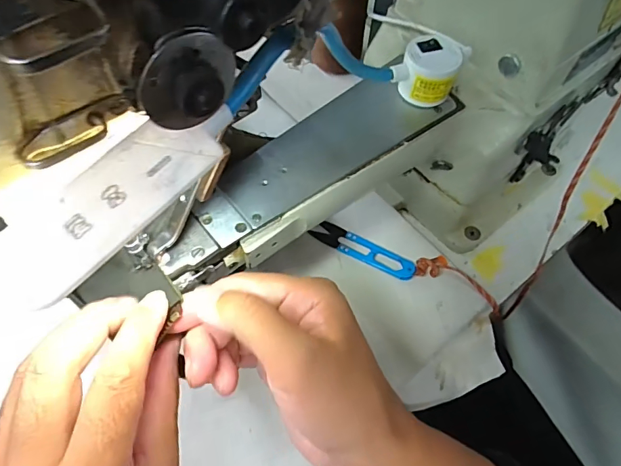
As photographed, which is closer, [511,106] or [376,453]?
[376,453]

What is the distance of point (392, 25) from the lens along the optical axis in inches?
13.66

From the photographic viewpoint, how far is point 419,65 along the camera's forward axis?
280mm

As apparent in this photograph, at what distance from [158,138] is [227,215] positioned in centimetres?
12.4

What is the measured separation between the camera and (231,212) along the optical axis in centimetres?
25.9

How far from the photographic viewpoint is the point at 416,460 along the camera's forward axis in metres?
0.213

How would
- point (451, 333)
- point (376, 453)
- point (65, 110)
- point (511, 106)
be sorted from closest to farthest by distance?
point (65, 110) → point (376, 453) → point (511, 106) → point (451, 333)

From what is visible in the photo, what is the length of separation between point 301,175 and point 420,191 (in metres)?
0.191

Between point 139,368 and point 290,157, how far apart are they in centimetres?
15.2

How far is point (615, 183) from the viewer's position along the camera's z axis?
459mm

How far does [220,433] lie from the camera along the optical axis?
0.322m

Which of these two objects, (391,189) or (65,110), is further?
(391,189)

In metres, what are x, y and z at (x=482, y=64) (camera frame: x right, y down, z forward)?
(0.118, -0.116, 0.302)

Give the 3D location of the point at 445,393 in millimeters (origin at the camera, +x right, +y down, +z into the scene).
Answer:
(114, 136, 373)

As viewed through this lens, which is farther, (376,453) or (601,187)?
(601,187)

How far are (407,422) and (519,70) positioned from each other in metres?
0.230

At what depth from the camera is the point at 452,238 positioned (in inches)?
16.53

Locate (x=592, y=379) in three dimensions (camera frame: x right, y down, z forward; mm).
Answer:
(386, 201, 602)

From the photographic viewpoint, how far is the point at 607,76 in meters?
0.350

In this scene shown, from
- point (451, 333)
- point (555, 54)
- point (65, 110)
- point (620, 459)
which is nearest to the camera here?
point (65, 110)

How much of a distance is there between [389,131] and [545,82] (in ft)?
0.344

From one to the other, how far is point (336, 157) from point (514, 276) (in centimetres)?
23.6

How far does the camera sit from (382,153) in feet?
0.941
